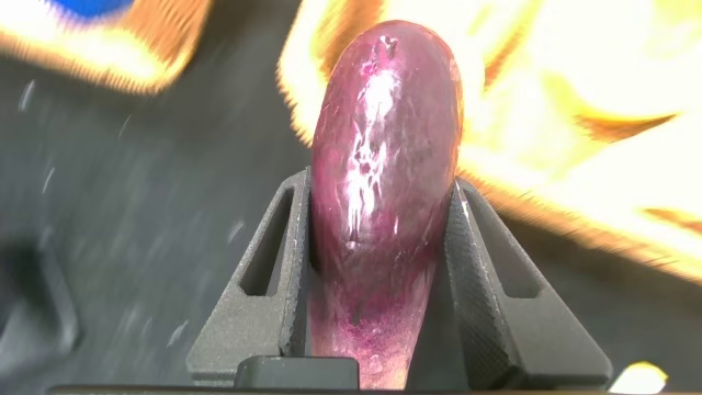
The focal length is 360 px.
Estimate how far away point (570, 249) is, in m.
0.238
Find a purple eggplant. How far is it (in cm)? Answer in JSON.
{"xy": [383, 143], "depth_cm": 9.4}
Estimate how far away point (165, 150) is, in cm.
23.0
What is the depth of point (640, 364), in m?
0.233
